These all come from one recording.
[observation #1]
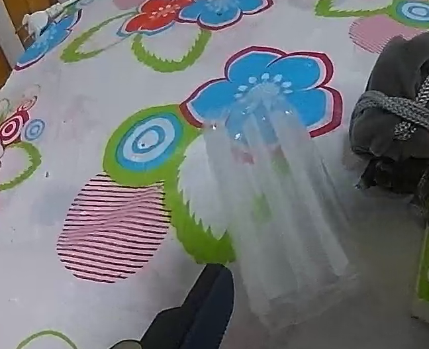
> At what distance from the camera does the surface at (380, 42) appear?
about 0.229 metres
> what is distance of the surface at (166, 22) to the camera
about 0.298 metres
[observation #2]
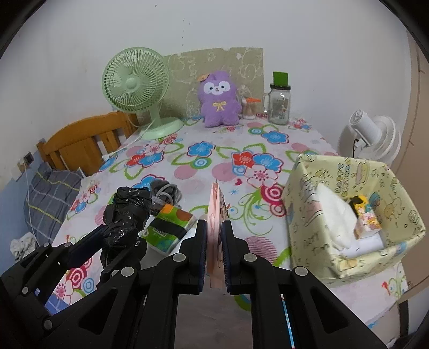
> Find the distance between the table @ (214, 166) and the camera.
about 0.366 metres
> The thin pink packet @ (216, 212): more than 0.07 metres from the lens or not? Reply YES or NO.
YES
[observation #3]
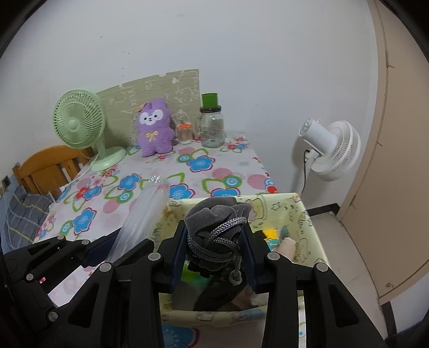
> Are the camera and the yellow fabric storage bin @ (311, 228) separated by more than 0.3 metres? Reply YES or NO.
NO
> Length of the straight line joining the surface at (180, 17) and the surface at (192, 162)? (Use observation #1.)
about 0.154 metres
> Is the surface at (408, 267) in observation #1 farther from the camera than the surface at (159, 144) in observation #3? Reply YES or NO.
NO
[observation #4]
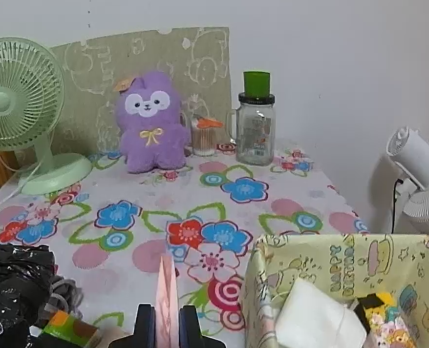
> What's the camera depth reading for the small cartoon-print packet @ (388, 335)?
about 0.222 metres
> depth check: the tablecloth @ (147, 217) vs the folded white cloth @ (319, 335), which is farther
the tablecloth
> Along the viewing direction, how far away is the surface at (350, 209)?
about 0.478 metres
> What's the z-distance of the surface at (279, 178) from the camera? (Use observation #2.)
about 0.315 metres
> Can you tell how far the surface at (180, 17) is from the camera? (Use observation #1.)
about 0.299 metres
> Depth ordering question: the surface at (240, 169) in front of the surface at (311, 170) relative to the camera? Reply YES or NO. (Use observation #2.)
NO
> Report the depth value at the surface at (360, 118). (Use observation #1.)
about 0.146 metres
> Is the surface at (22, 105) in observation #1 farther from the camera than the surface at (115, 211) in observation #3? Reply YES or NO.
NO
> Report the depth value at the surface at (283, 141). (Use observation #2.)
about 0.427 metres
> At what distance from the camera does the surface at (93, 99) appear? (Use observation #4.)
about 0.660 metres
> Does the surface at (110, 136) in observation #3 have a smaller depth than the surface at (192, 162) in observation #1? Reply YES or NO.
NO
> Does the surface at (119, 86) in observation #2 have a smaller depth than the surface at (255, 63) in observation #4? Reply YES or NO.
YES
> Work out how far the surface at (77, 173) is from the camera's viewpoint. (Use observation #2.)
about 0.767 metres
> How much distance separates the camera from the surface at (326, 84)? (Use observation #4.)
about 0.711 metres
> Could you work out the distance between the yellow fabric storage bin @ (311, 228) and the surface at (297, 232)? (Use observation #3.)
about 0.029 metres
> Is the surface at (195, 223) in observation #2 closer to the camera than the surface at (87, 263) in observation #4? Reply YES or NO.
YES
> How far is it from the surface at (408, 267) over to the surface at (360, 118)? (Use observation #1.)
about 0.060 metres
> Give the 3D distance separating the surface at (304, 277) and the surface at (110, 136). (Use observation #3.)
about 0.816 metres
